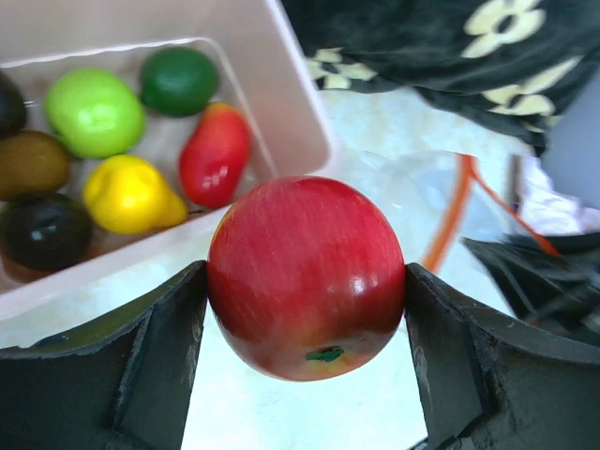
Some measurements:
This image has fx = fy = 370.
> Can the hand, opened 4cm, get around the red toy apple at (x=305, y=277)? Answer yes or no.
No.
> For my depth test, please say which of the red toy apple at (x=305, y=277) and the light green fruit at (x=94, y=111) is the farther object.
The light green fruit.
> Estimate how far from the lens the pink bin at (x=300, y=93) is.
32.3cm.
